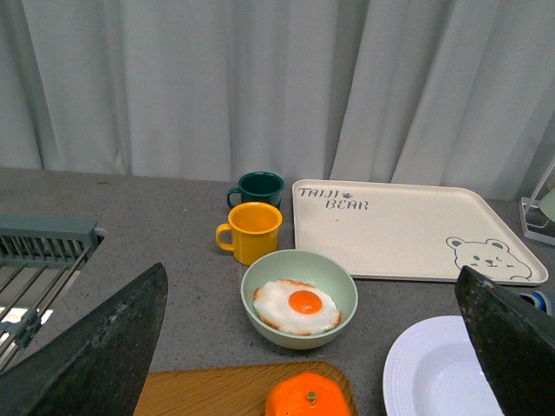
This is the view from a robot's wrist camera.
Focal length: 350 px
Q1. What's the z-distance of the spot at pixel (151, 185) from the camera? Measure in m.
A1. Roughly 0.702 metres.

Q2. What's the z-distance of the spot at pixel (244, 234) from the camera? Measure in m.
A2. Roughly 0.476 metres.

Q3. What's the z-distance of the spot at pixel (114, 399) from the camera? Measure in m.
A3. Roughly 0.074 metres.

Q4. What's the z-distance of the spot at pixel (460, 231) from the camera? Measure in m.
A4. Roughly 0.616 metres.

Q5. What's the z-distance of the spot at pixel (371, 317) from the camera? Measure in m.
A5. Roughly 0.445 metres.

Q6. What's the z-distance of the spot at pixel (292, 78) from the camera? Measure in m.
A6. Roughly 0.603 metres.

